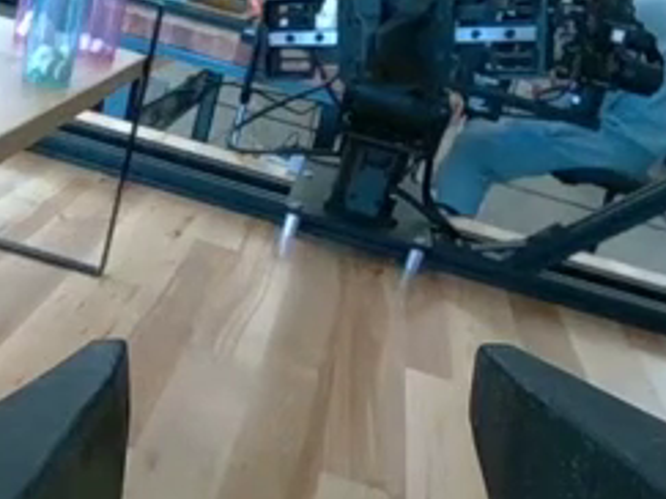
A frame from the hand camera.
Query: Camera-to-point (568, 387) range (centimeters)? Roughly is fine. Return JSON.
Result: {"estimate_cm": 9}
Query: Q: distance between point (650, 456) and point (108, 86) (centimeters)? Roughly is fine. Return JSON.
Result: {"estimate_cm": 41}
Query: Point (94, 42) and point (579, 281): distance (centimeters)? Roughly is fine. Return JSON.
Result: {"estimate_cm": 49}
